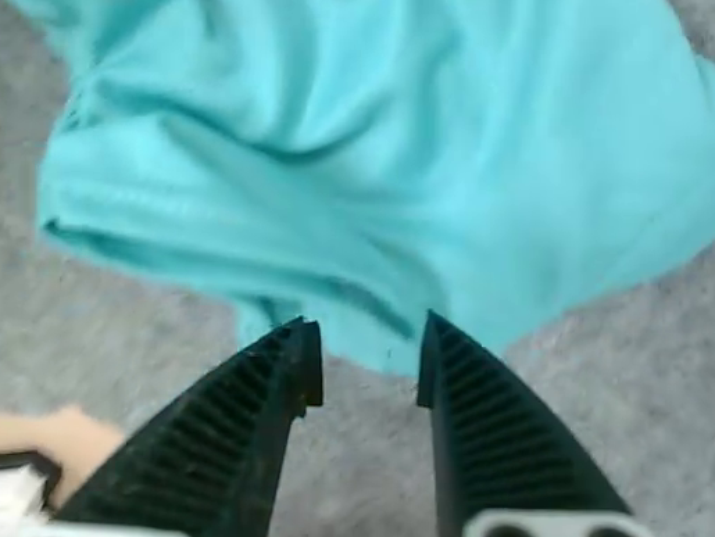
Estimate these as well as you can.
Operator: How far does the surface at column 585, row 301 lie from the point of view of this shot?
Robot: 21.1 cm
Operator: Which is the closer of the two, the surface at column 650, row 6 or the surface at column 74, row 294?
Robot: the surface at column 650, row 6
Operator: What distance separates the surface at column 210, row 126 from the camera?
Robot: 18.1 cm
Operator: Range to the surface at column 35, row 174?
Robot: 19.6 cm
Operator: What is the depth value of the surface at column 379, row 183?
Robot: 19.1 cm
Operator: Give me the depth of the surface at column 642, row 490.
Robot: 25.3 cm
